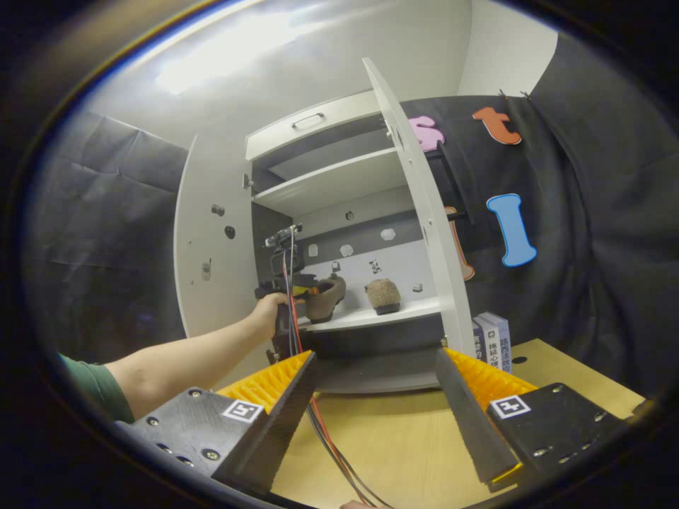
Question: Estimate how far from the lens the point at (179, 261) is. Measure in metres. Use a full sentence.
Answer: In this image, the depth of the point at (179, 261) is roughly 0.384 m.

Question: Camera-to-point at (479, 291) range? Measure in metres. Use a full sentence.
Answer: The camera sees the point at (479, 291) at a depth of 0.695 m.

Question: How far is the point at (213, 328) from me, looking through this camera? Measure in metres. Use a full sentence.
Answer: The camera sees the point at (213, 328) at a depth of 0.420 m.

Question: So how far away from us is the point at (489, 338) in this picture? Measure in metres. Use a full sentence.
Answer: The point at (489, 338) is at a depth of 0.395 m.

